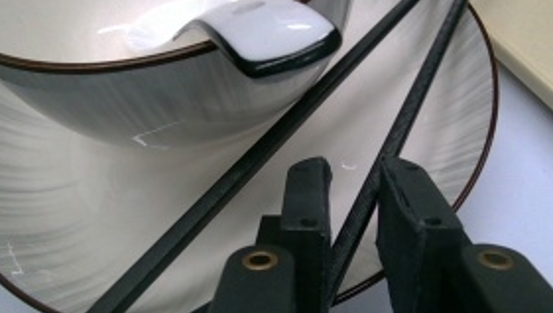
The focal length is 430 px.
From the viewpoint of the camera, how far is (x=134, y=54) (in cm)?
15.6

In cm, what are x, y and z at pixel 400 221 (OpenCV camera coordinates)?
(2.4, 1.2, 8.0)

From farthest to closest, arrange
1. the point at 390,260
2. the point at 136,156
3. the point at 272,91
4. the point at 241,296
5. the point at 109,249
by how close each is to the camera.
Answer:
the point at 136,156, the point at 109,249, the point at 272,91, the point at 390,260, the point at 241,296

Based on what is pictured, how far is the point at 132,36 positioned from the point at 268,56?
0.11 metres

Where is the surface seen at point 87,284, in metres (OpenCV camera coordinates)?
(-0.054, 0.037, 0.125)

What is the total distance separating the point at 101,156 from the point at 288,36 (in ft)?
0.39

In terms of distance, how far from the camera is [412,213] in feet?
0.25

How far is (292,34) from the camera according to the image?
0.07 meters

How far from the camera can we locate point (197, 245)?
0.14 m

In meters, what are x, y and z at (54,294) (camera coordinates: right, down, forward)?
(-0.058, 0.036, 0.115)

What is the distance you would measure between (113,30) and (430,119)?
117mm

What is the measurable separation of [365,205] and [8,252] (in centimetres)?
10.1

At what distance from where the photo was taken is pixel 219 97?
0.339 feet

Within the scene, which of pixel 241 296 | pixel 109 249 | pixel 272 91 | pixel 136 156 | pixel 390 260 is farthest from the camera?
pixel 136 156

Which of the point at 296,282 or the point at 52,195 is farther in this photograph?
the point at 52,195

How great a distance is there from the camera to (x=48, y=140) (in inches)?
6.50

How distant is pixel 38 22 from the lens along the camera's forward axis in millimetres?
139

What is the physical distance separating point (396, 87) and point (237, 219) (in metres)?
0.08

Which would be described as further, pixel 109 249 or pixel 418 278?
pixel 109 249

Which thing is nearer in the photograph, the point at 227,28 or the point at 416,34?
the point at 227,28

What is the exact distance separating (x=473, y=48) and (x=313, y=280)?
109mm

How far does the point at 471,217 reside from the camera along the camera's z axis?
0.14 metres

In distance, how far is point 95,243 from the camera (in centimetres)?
14.1
